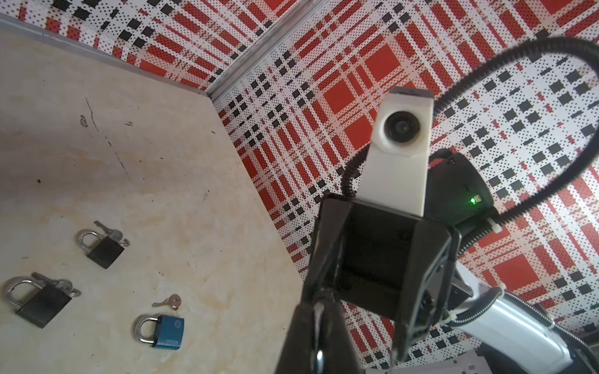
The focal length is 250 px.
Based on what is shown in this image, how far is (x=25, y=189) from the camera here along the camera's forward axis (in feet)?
1.099

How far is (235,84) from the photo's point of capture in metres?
0.825

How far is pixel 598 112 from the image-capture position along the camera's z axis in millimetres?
499

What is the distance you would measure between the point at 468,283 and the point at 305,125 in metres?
0.571

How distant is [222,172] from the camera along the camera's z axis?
66.5 cm

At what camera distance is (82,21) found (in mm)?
511

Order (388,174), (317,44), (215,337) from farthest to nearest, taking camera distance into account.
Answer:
(317,44), (215,337), (388,174)

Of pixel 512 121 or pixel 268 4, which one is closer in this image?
pixel 512 121

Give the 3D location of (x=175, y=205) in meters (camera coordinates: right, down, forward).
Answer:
(-0.231, 0.031, 0.500)

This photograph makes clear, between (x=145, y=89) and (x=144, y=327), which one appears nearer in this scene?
(x=144, y=327)

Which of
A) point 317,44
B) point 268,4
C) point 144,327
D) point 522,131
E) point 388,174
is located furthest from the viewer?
point 317,44

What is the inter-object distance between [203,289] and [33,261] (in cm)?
21.9

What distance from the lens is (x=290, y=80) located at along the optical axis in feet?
2.489

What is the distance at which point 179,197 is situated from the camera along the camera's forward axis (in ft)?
1.693

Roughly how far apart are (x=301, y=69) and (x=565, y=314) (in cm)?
86.9

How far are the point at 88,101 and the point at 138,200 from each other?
0.186 meters

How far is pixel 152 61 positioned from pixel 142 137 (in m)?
0.246

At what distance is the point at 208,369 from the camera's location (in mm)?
406

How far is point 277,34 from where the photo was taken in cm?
73.7

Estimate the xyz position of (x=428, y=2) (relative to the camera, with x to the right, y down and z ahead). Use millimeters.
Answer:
(325, -436, 601)

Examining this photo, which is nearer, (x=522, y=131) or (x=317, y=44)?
(x=522, y=131)

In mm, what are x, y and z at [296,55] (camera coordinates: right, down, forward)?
(-5, -367, 744)

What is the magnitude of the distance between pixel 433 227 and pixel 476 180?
10.9 cm
